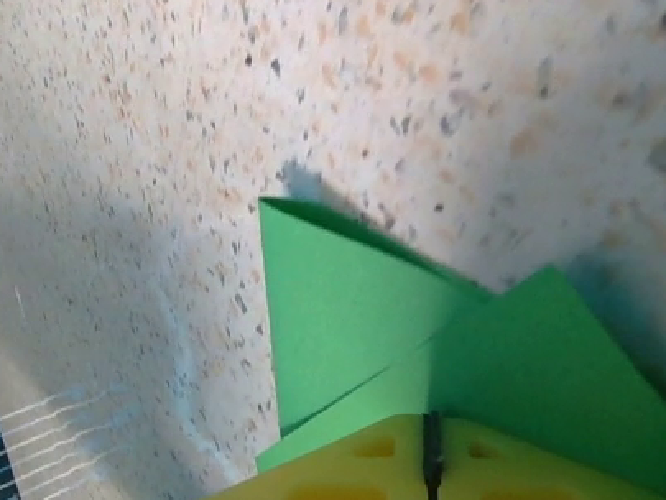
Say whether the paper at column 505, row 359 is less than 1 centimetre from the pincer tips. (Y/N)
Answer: N
